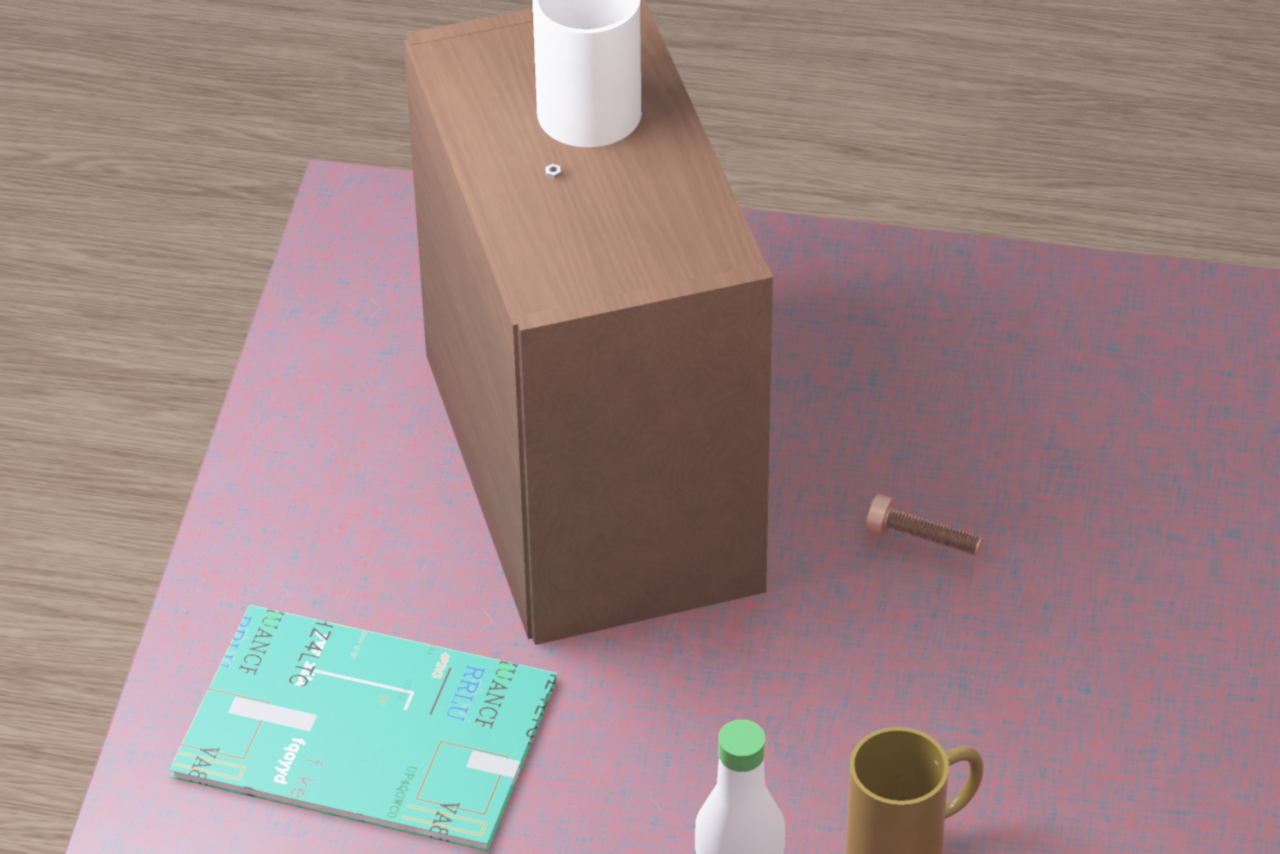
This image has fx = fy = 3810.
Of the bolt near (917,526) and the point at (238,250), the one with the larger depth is the point at (238,250).
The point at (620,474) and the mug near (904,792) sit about 30 cm from each other.
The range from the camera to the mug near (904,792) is 270 cm.
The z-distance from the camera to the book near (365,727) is 277 cm.
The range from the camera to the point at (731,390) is 270 cm.
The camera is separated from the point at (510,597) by 287 cm.
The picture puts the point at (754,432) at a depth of 274 cm.
